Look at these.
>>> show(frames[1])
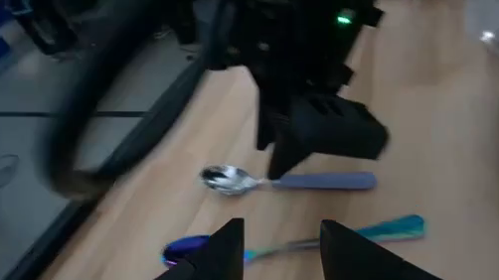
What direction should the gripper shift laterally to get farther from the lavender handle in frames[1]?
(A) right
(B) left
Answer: (B) left
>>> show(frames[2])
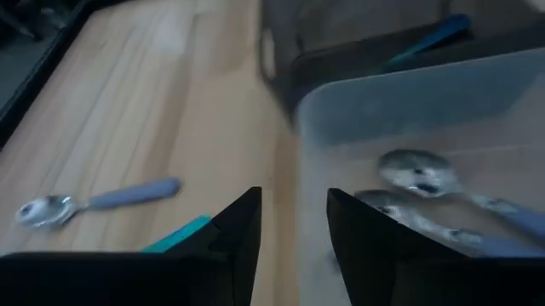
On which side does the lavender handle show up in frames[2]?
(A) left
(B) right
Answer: (A) left
